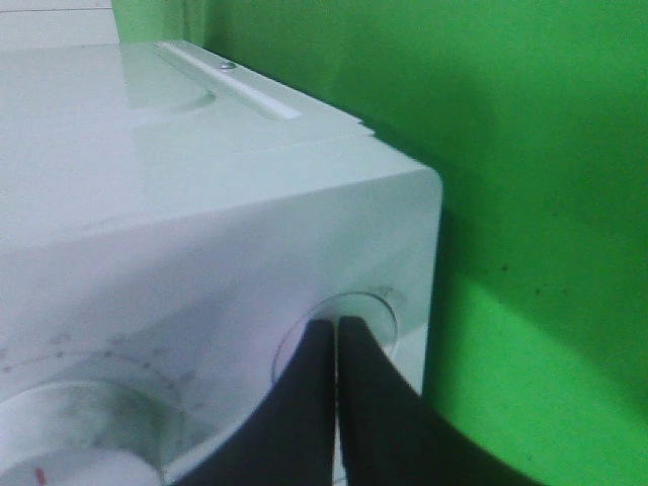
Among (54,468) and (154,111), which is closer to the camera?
(54,468)

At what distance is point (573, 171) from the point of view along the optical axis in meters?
0.108

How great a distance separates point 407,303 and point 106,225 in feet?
0.243

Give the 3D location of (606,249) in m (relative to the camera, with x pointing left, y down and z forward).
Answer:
(-0.058, 0.005, 0.105)

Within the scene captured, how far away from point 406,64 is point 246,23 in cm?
13.3

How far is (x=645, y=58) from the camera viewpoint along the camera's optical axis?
0.090 meters

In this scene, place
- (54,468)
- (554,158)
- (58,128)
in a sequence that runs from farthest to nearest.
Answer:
1. (58,128)
2. (554,158)
3. (54,468)

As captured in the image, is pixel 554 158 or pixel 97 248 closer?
pixel 97 248

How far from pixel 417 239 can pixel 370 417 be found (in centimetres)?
5.6

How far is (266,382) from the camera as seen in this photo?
0.116 meters

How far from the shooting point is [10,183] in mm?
105

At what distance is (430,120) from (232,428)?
96 mm

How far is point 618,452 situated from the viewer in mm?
111

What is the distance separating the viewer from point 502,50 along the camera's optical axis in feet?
0.390

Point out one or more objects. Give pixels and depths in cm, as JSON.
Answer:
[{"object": "round button", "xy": [376, 309], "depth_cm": 12.5}]

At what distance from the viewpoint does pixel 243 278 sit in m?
0.104

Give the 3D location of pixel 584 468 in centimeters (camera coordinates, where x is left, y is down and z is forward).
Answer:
(-6.1, 5.7, 12.0)

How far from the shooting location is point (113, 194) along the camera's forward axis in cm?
10.3
